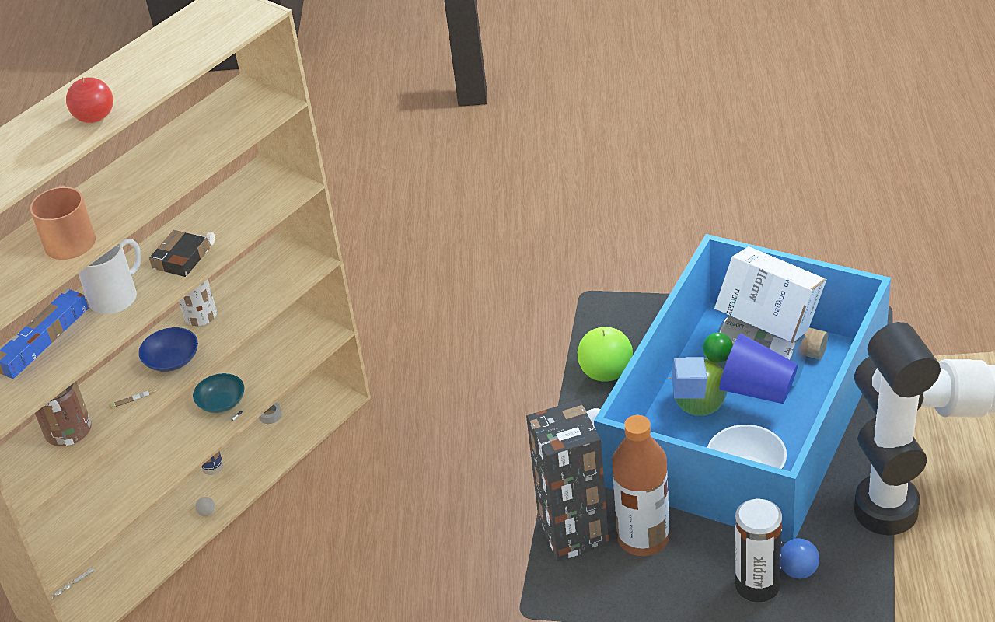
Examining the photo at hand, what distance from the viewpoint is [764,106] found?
4271mm

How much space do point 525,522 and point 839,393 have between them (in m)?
1.325

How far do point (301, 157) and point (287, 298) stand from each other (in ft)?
0.915

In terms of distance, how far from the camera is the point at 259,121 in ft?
10.082

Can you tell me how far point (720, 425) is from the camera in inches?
87.73

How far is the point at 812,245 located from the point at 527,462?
900 mm

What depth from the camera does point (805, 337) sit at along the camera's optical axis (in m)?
2.249

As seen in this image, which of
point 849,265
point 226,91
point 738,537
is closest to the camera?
point 738,537

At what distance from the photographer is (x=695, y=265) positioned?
2295mm

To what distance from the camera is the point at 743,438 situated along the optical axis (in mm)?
2180

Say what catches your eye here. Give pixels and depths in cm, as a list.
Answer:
- ball [717,347]: 219.9 cm
- cup [757,372]: 214.3 cm

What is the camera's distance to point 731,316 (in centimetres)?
223.2

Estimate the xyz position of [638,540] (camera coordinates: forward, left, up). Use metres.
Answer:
(2.065, -0.172, -0.280)

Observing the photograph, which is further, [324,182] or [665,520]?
[324,182]

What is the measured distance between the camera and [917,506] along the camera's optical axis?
6.763ft

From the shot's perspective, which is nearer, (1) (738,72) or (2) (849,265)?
(2) (849,265)

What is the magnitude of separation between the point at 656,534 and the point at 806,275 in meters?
0.413

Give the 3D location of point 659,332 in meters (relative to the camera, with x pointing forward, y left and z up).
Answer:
(2.222, -0.212, -0.028)
